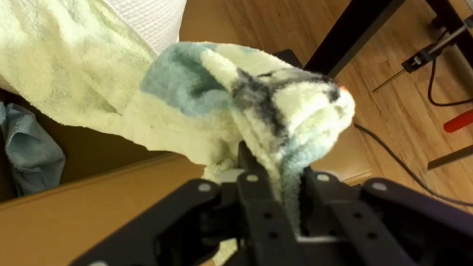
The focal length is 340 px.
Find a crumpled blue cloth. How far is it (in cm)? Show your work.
Pixel: (33, 149)
Edges: (4, 151), (52, 137)
Size in the image = √((52 − 4)² + (151 − 137)²) = 50 px
Real size ≈ 9.0 cm
Distance = focal length × real size / size in the image = 340 × 9.0 / 50 = 61.2 cm
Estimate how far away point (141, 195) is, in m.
0.397
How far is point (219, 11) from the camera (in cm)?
76.0
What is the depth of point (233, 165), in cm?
16.2
